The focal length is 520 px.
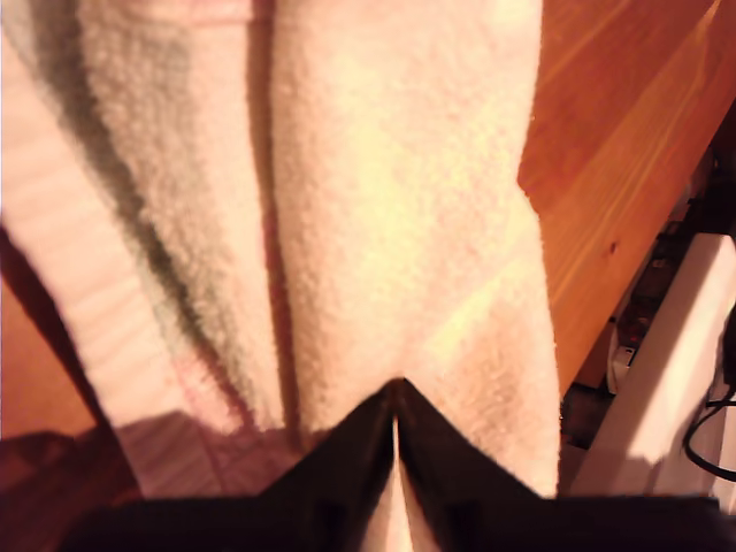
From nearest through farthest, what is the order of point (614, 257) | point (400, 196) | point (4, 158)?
1. point (4, 158)
2. point (400, 196)
3. point (614, 257)

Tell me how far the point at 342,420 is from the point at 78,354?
50mm

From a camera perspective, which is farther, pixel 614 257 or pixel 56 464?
pixel 614 257

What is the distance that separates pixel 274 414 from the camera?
0.366 ft

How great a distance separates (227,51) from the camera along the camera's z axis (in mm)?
94

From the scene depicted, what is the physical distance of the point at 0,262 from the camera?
7.6 centimetres

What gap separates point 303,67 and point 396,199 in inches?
1.45

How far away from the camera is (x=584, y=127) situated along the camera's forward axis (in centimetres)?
21.2

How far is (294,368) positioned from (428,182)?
57 millimetres

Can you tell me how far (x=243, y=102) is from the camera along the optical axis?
0.324ft

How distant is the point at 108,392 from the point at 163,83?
5.4cm

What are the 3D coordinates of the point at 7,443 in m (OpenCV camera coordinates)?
(-0.056, 0.024, 0.079)

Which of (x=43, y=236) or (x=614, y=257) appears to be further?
(x=614, y=257)

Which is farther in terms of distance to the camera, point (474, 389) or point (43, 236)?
point (474, 389)

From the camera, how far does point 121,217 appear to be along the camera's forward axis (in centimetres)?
9.1

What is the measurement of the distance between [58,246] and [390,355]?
0.235 ft

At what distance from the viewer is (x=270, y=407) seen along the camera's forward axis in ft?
0.364

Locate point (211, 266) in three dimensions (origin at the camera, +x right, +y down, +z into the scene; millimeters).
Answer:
(-32, -4, 99)

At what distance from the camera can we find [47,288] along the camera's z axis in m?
0.081

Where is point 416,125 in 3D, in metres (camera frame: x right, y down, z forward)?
(0.009, -0.039, 0.126)

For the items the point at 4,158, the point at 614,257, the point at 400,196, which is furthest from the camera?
the point at 614,257

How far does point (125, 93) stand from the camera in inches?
3.33

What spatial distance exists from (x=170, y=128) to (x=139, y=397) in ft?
0.160
